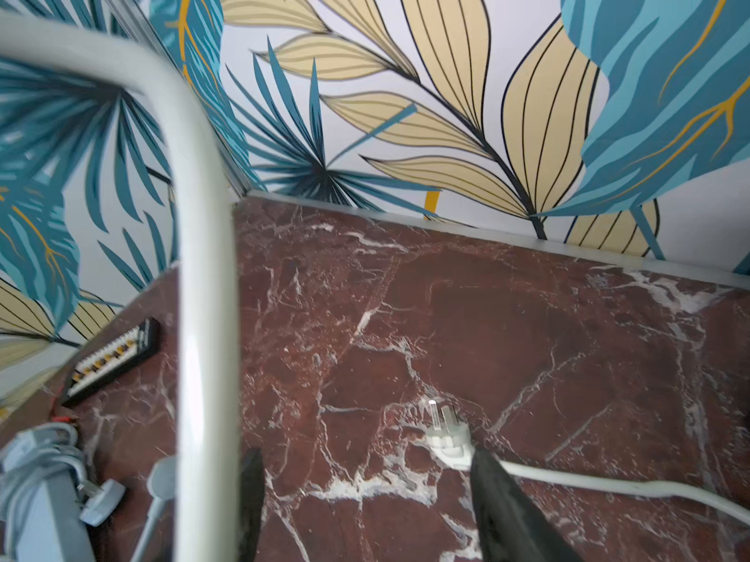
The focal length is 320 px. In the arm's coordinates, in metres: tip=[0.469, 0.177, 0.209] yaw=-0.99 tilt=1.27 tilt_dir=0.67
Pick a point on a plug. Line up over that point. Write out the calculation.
Plug: pixel (447, 434)
Spot straight below the gripper: (366, 463)
Gap right in the picture: about 0.019 m
Gap up in the picture: about 0.068 m
Picture right, in the arm's axes = (cos(yaw), sin(yaw)) = (cos(-0.99), sin(-0.99)) = (0.549, -0.836)
Picture up, in the arm's axes = (-sin(yaw), cos(yaw)) = (0.836, 0.549)
Move = gap right * picture right + gap up * picture up = 0.019 * (0.549, -0.836) + 0.068 * (0.836, 0.549) = (0.067, 0.021) m
Goal = tip + move = (0.469, 0.177) + (0.067, 0.021) = (0.536, 0.198) m
Distance to move = sqrt(0.067^2 + 0.021^2) = 0.070 m
Lined up to begin with (within 0.02 m)? 0.070 >= 0.02, so no
